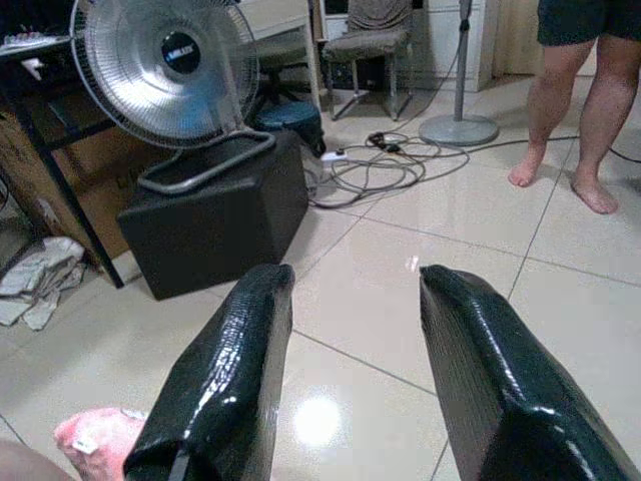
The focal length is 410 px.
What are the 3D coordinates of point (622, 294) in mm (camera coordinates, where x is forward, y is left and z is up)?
(967, -707, -124)

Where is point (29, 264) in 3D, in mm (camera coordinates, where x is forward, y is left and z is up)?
(1189, 870, -65)

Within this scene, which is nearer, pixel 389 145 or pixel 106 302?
pixel 106 302

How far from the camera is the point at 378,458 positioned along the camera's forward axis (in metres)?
0.74

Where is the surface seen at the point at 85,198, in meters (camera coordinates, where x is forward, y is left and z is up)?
(1.177, 0.698, 0.125)

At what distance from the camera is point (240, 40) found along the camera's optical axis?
1.06 m

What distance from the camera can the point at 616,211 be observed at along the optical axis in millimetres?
1211

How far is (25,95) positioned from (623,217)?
160.6cm

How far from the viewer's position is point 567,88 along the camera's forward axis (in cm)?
118.2

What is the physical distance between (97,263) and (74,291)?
0.11 m

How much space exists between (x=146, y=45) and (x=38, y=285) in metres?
0.72

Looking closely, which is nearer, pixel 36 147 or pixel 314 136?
pixel 36 147

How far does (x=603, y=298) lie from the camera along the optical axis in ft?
3.16

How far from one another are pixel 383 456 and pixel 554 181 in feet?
3.58

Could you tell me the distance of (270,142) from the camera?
114.6cm

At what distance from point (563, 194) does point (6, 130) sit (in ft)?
5.42

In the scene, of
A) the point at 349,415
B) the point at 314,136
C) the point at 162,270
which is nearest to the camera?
the point at 349,415

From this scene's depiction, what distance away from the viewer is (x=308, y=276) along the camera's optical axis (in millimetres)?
1132

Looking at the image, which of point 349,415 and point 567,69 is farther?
point 567,69

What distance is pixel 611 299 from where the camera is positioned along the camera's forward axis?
3.148 ft

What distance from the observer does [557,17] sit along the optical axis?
3.431 feet

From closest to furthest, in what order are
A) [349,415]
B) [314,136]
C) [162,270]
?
[349,415] → [162,270] → [314,136]

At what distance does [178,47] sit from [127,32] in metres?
0.11
